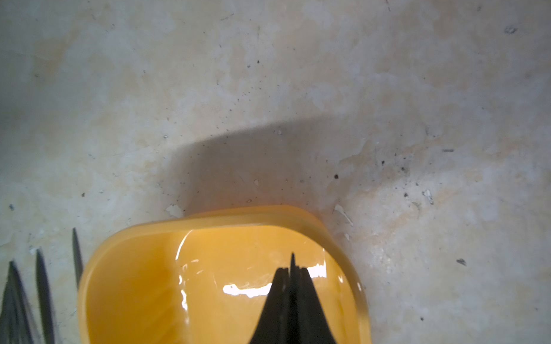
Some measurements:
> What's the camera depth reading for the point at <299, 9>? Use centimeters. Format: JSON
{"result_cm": 15.1}
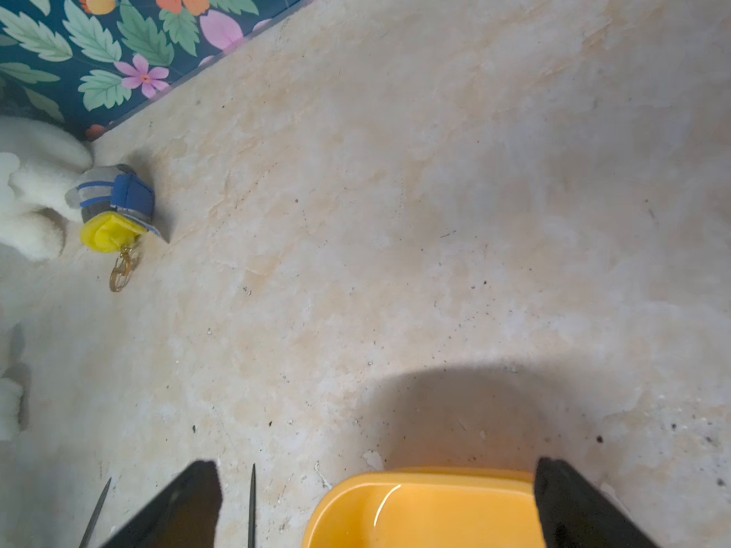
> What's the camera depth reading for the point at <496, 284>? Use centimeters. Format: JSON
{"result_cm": 25.4}
